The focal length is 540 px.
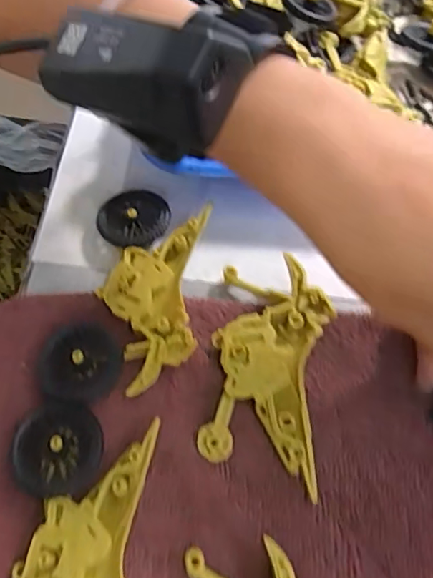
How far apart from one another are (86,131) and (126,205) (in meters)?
0.06

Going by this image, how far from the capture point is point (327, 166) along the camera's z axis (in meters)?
0.19

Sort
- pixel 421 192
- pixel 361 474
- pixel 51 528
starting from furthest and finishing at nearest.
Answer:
pixel 361 474 > pixel 51 528 > pixel 421 192

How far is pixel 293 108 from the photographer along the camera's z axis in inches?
7.46

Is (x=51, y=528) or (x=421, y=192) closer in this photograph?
(x=421, y=192)

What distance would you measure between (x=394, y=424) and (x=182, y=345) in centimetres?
9.8

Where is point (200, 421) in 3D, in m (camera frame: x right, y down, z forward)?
(-0.009, 0.056, 0.238)

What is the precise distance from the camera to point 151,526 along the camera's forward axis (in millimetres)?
219

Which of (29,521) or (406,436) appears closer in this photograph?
(29,521)

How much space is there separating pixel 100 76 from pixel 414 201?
108 mm

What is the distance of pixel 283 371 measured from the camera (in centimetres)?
24.4

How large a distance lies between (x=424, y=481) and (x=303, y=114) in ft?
0.52

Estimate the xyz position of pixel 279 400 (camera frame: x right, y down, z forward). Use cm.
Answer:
(2.5, 4.6, 23.8)

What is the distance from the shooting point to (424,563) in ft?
0.75

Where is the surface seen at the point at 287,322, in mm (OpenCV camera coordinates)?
(31, 15, 258)

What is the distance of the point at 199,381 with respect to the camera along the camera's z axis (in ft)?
0.81

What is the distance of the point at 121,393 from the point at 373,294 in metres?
0.11

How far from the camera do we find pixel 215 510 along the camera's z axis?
0.724 ft

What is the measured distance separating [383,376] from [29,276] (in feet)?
0.58

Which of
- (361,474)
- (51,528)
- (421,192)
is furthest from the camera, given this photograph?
(361,474)

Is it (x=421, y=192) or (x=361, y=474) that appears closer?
(x=421, y=192)

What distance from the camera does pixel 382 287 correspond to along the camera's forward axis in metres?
0.20

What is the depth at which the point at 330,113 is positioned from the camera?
18.9 cm
